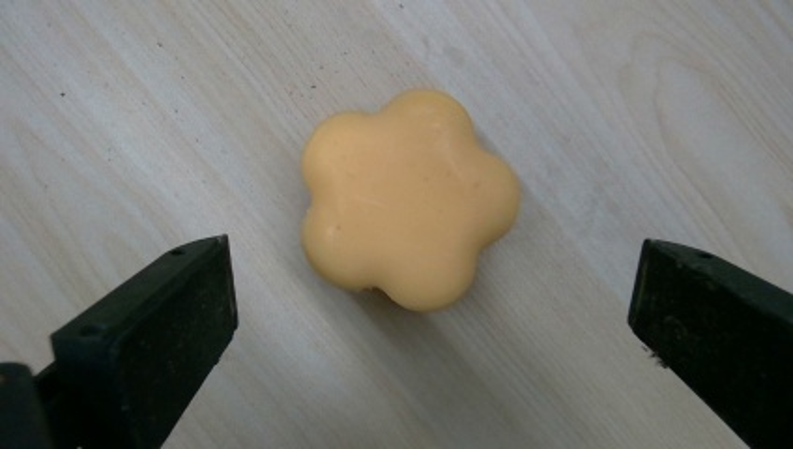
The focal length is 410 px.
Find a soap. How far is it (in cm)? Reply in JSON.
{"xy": [406, 199], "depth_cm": 11.0}
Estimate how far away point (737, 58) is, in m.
0.148
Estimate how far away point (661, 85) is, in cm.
14.7
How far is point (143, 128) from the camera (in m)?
0.143
